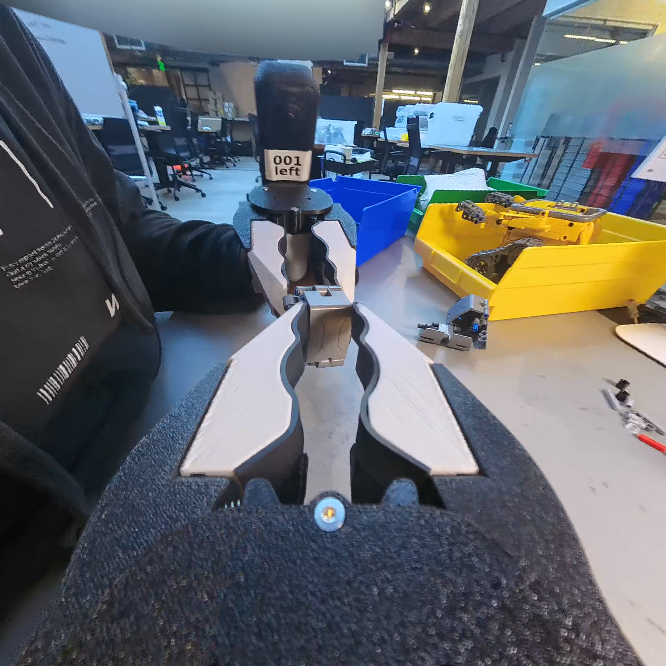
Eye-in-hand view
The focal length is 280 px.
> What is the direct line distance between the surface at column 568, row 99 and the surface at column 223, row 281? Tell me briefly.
~614.7 cm
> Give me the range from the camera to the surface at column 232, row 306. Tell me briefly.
Approximately 36.1 cm.
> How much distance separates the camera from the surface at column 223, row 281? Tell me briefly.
Close to 33.6 cm.
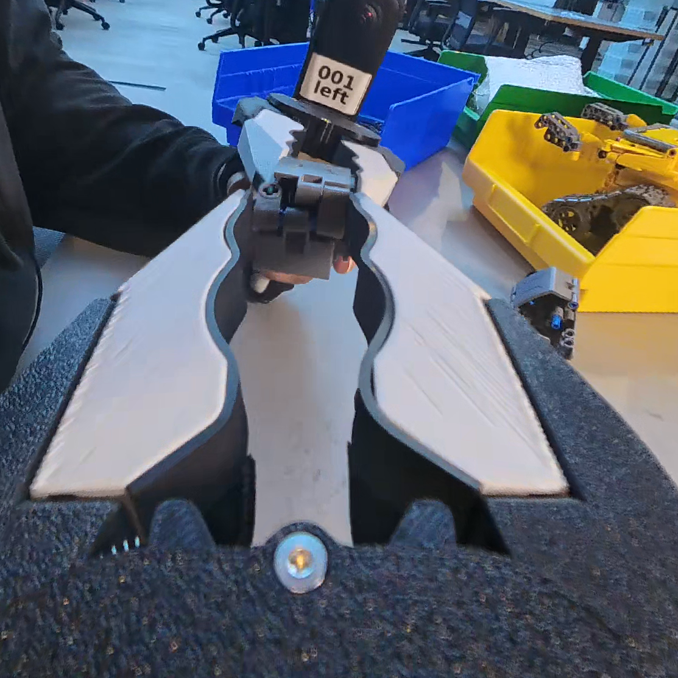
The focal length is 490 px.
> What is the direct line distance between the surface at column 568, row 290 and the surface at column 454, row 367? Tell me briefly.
~30.0 cm
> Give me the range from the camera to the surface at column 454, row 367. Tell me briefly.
Approximately 8.3 cm.
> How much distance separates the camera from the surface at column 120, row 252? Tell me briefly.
Close to 35.5 cm.
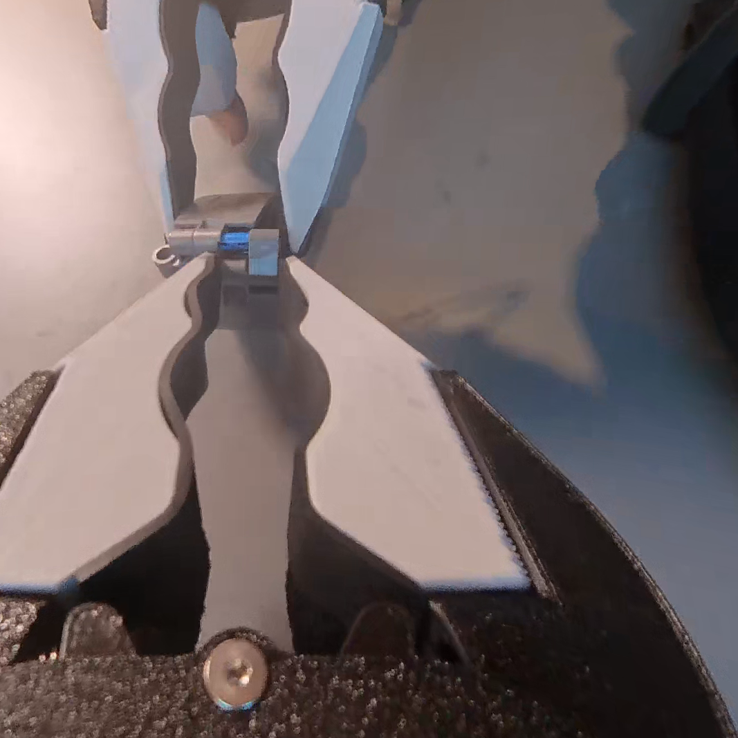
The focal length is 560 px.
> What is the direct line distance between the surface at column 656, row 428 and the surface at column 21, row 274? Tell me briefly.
~21.3 cm
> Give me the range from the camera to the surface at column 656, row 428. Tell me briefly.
Approximately 18.4 cm.
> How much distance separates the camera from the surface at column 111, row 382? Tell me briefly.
Close to 8.6 cm.
